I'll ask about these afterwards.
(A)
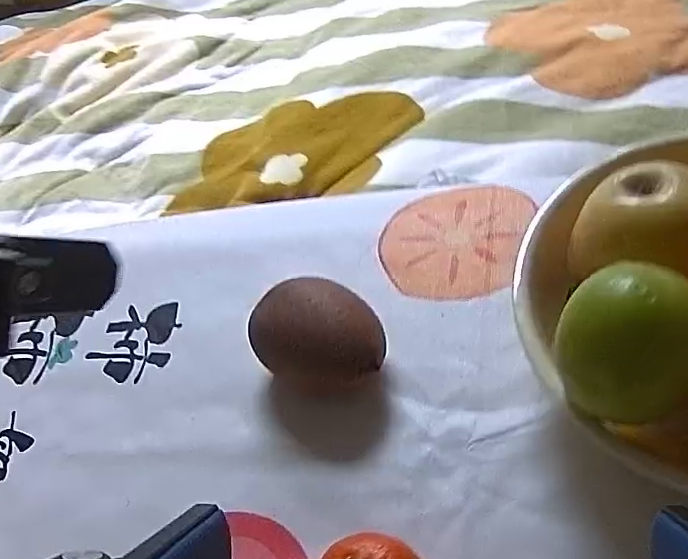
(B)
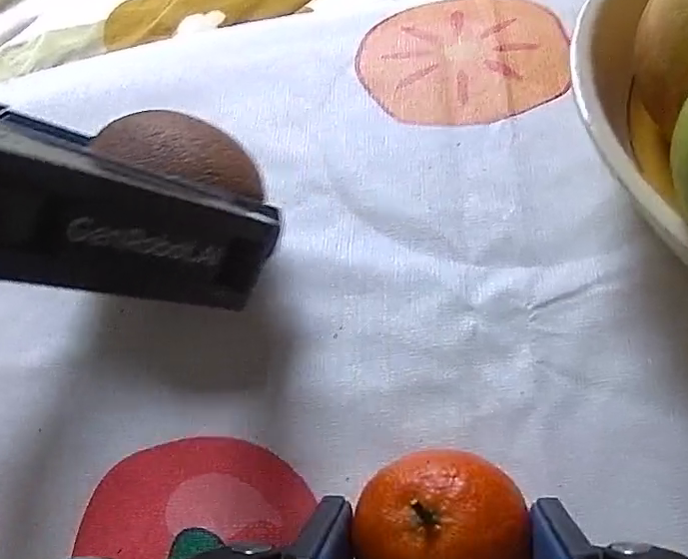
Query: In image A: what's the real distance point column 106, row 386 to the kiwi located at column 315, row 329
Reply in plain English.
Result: Straight line: 12.3 cm.
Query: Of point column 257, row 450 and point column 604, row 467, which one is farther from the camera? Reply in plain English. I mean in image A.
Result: Point column 257, row 450 is further away.
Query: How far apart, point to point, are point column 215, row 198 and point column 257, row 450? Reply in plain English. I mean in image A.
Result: 51.9 cm or so.
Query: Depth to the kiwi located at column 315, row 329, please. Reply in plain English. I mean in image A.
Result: Somewhere near 30.3 cm.
